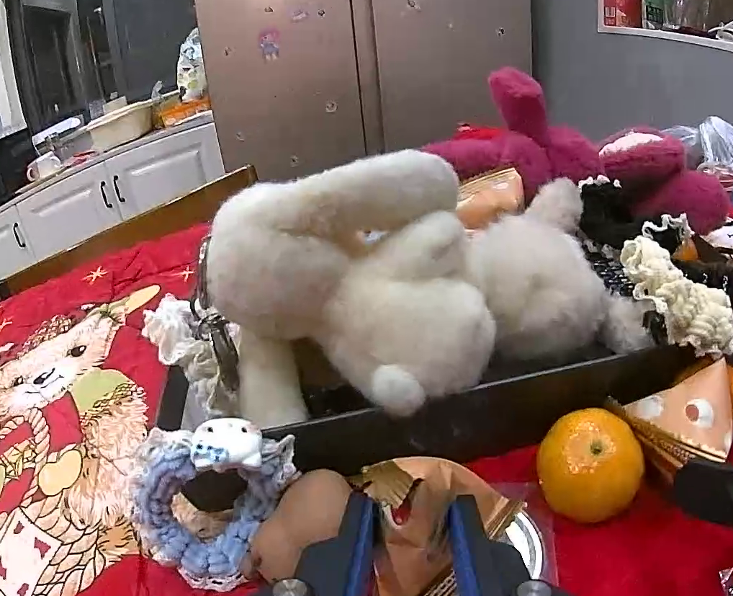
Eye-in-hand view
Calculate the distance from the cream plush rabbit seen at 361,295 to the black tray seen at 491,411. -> Close to 0.06 m.
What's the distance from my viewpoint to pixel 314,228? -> Around 0.13 m.
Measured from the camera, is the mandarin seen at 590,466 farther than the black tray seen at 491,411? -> no
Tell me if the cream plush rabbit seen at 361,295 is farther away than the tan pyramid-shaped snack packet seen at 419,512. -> yes
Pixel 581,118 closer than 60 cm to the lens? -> no
